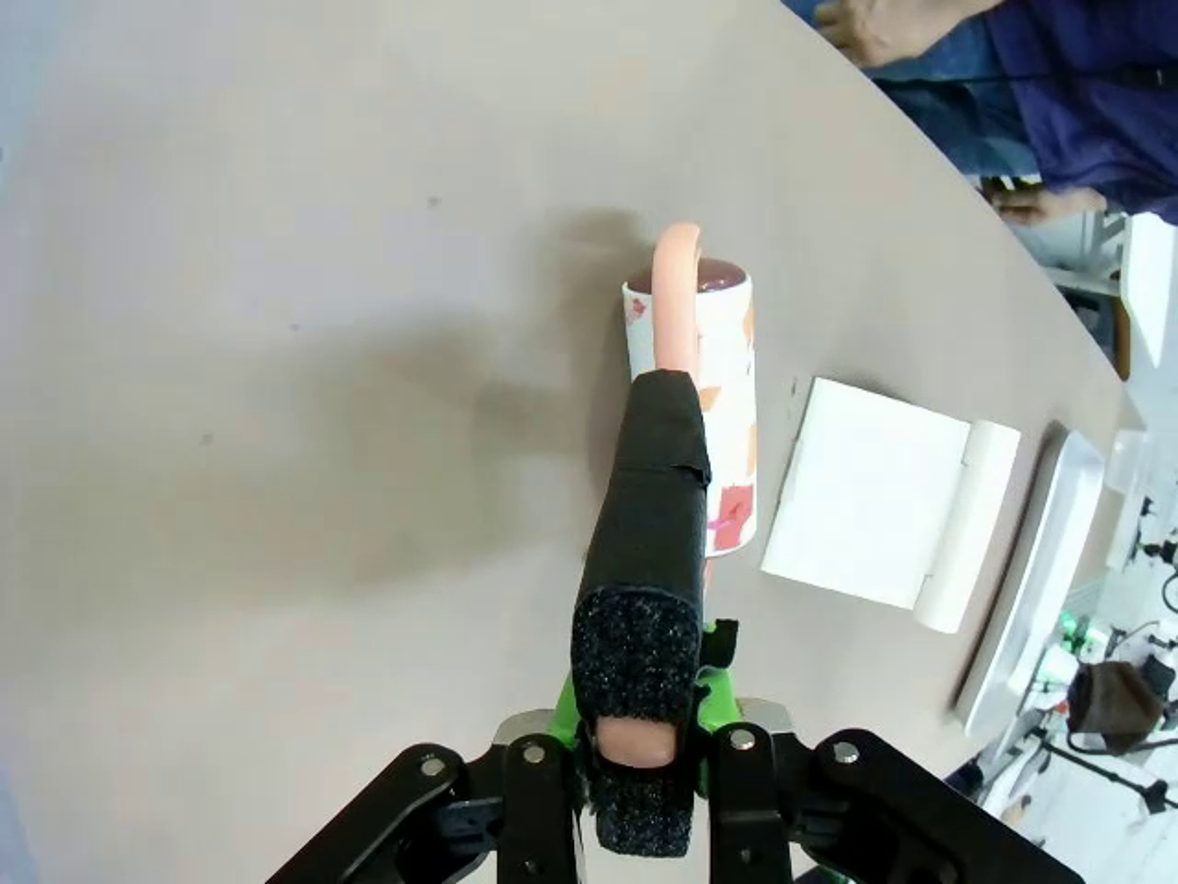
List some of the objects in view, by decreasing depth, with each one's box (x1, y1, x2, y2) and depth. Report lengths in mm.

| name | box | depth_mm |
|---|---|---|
| brown bag | [1068, 661, 1163, 755] | 643 |
| white paper notebook | [762, 379, 1020, 632] | 310 |

